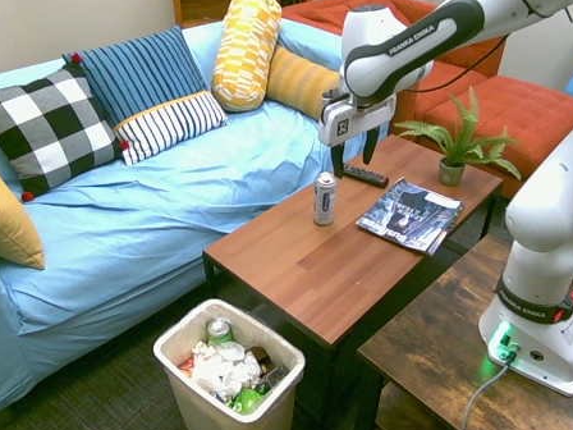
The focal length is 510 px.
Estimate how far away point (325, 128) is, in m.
0.979
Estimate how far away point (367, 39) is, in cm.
90.6
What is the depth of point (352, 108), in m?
0.989
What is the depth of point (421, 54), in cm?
76.2
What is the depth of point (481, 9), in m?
0.701
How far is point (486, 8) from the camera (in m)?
0.700
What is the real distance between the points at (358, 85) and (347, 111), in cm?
14.9
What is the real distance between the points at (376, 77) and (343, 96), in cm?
17.0
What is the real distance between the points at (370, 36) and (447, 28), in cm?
20.3
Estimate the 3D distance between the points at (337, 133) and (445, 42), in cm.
31.1
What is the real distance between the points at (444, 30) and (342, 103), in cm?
29.2
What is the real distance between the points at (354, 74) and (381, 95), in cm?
5.6
